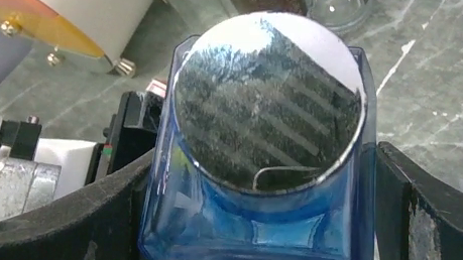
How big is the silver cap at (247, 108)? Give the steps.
Physical size ≈ 4.1 cm
Opposite edges: (178, 124), (361, 82)
Size in pixels = sqrt((361 - 178)^2 + (124 - 82)^2) = 188 px
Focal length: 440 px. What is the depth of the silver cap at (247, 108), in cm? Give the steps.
Depth = focal length * physical size / size in pixels = 440 * 4.1 / 188 = 9.6 cm
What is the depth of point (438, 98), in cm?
50.2
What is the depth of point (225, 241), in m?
0.098
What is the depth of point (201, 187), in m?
0.102
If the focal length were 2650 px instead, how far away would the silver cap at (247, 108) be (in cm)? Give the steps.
Depth = focal length * physical size / size in pixels = 2650 * 4.1 / 188 = 57.8 cm
